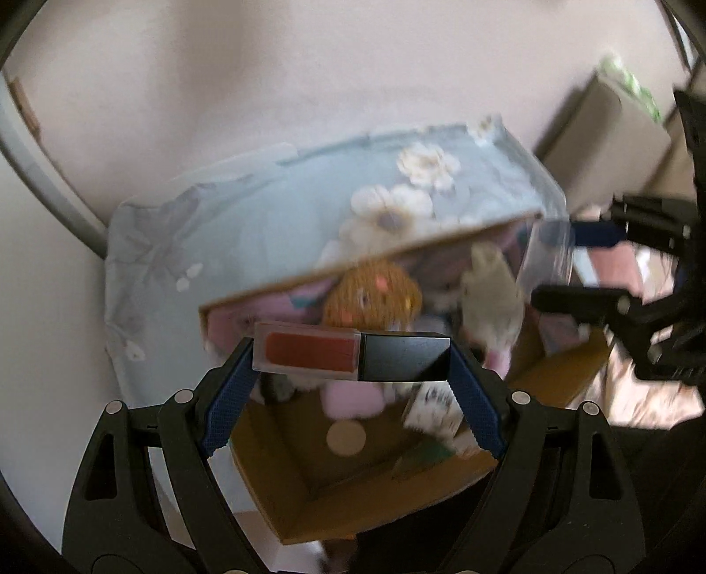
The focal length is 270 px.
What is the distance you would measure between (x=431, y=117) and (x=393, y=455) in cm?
50.0

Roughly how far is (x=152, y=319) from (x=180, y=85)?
279 millimetres

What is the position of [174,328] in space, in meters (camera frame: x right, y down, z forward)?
(-0.216, 0.054, 0.275)

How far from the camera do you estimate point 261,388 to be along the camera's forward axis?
10.24 inches

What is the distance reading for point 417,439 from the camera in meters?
0.25

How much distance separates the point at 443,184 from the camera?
1.263ft

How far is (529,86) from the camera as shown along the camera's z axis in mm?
332

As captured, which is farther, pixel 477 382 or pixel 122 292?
pixel 122 292

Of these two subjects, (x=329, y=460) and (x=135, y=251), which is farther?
(x=135, y=251)

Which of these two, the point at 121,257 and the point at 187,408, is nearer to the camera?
the point at 187,408

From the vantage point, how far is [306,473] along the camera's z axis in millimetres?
229

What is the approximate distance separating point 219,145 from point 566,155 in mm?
667

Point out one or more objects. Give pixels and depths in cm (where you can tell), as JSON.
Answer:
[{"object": "open cardboard box", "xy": [283, 495], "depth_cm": 17.3}, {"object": "lip gloss tube", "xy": [351, 356]}]

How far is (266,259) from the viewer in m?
0.32

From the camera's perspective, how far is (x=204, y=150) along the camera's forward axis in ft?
0.89

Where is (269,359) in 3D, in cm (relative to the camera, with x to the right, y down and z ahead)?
(-3.4, 3.0, 10.3)

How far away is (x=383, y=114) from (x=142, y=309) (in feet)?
1.46

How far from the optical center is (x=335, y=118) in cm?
33.4
